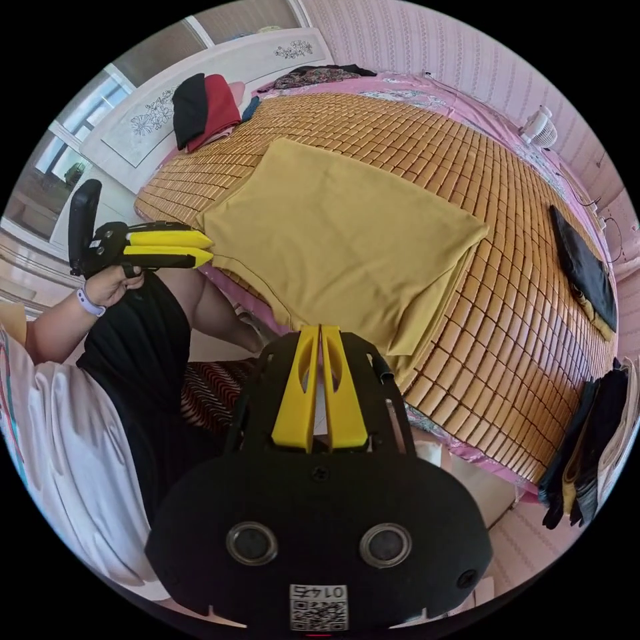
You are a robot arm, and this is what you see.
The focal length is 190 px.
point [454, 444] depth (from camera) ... 21.6 centimeters.
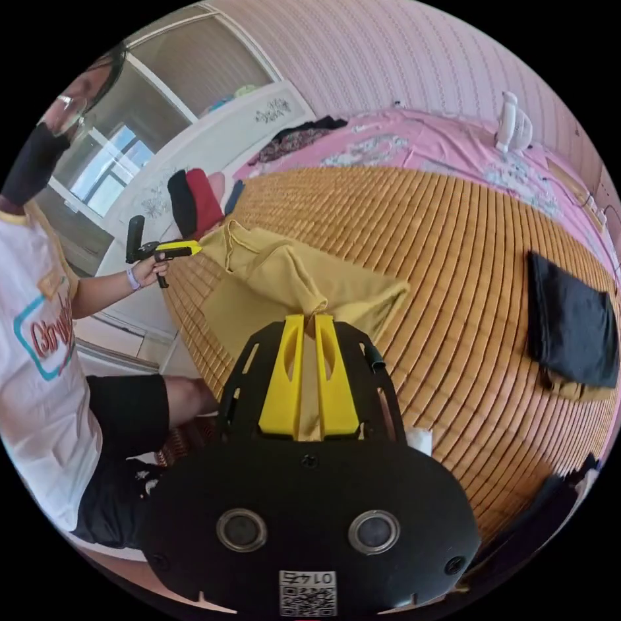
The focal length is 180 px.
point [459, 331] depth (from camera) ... 24.5 centimeters.
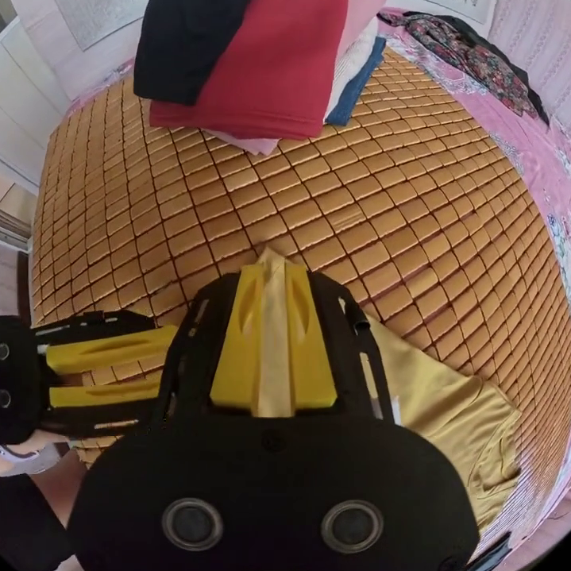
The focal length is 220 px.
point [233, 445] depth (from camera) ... 4.6 centimeters.
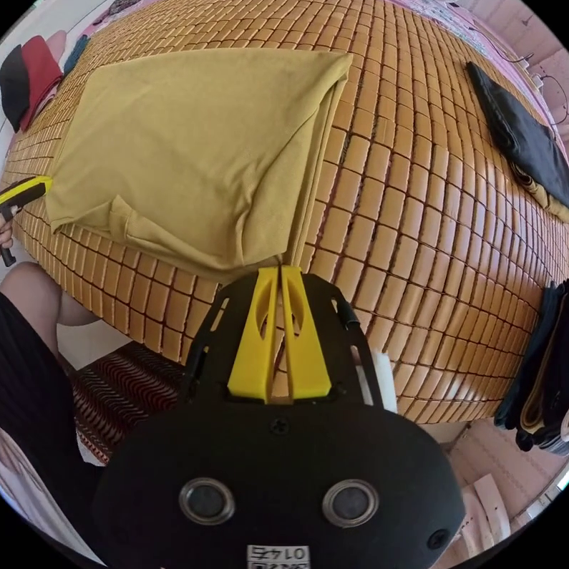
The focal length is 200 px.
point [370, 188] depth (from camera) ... 17.5 centimeters.
